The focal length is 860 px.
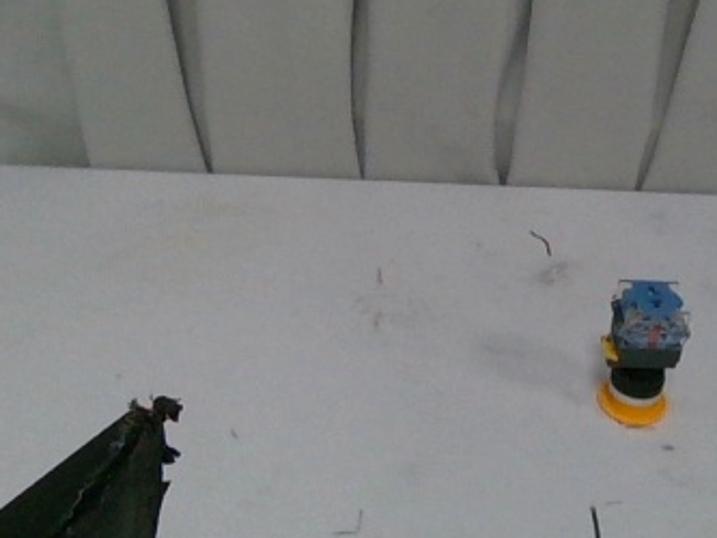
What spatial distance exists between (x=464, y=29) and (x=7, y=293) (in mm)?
350

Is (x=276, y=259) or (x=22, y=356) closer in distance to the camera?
(x=22, y=356)

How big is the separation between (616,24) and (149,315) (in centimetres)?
36.5

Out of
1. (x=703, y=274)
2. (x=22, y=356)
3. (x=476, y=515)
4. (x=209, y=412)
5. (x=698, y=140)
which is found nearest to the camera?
(x=476, y=515)

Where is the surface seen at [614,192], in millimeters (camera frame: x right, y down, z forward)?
(206, -61, 674)

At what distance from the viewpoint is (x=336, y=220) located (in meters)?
0.639

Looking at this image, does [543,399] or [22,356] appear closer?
[543,399]

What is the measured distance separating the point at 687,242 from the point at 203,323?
13.74 inches

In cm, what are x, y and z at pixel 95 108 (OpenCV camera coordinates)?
(-19.9, -12.2, 66.4)

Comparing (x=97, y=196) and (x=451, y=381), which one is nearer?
(x=451, y=381)

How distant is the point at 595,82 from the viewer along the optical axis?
605mm

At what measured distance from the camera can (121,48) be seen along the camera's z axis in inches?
24.69

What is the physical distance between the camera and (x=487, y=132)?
0.647 m

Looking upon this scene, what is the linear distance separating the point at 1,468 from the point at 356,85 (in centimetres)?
35.8

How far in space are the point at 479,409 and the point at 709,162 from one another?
32.0 cm

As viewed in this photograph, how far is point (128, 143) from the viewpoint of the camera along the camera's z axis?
68.6cm

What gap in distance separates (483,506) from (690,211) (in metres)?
0.349

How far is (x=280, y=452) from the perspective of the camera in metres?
0.442

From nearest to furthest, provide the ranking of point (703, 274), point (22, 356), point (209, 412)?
1. point (209, 412)
2. point (22, 356)
3. point (703, 274)

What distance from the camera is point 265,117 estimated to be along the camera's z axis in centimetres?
66.0

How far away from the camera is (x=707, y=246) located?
0.608 m

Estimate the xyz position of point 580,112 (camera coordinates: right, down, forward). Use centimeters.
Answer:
(16.5, -11.6, 62.3)

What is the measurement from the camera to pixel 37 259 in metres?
0.597
